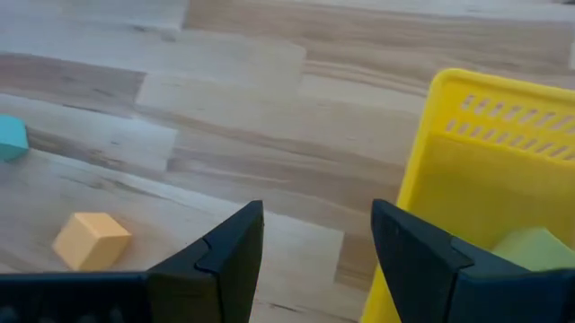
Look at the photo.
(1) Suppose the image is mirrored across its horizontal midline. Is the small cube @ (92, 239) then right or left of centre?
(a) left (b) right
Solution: (a) left
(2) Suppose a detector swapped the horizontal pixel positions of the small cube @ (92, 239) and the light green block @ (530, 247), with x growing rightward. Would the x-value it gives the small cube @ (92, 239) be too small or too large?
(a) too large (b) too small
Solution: (a) too large
